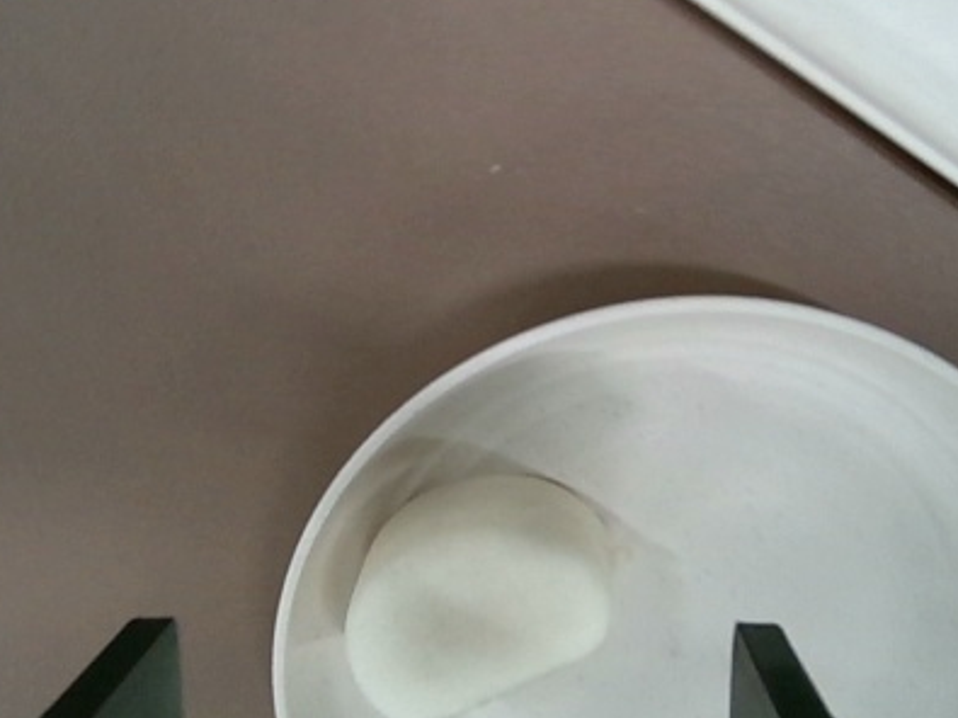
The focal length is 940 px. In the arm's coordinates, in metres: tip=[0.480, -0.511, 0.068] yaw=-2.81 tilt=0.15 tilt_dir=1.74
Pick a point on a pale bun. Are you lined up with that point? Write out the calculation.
Pale bun: pixel (476, 593)
Going straight down, the gripper lands at: (473, 554)
Gap right in the image: about 0.000 m
Gap up in the image: about -0.009 m
Image right, in the arm's axes = (cos(yaw), sin(yaw)) = (cos(-2.81), sin(-2.81)) = (-0.946, -0.326)
Image up, in the arm's axes = (-sin(yaw), cos(yaw)) = (0.326, -0.946)
Move = gap right * image right + gap up * image up = 0.000 * (-0.946, -0.326) + (-0.009) * (0.326, -0.946) = (-0.003, 0.009) m
New position = tip + move = (0.480, -0.511) + (-0.003, 0.009) = (0.477, -0.502) m
Distance to move = sqrt((-0.003)^2 + 0.009^2) = 0.009 m
Lined up (within 0.02 m)? 0.009 < 0.02, so yes
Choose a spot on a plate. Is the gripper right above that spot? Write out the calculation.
Plate: pixel (896, 559)
Going straight down, the gripper lands at: (473, 554)
Gap right in the image: about 0.103 m
Gap up in the image: about -0.014 m
Image right, in the arm's axes = (cos(yaw), sin(yaw)) = (cos(-2.81), sin(-2.81)) = (-0.946, -0.326)
Image up, in the arm's axes = (-sin(yaw), cos(yaw)) = (0.326, -0.946)
Move = gap right * image right + gap up * image up = 0.103 * (-0.946, -0.326) + (-0.014) * (0.326, -0.946) = (-0.102, -0.020) m
New position = tip + move = (0.480, -0.511) + (-0.102, -0.020) = (0.378, -0.531) m
Distance to move = sqrt((-0.102)^2 + (-0.020)^2) = 0.104 m
Lined up (within 0.02 m)? 0.104 >= 0.02, so no
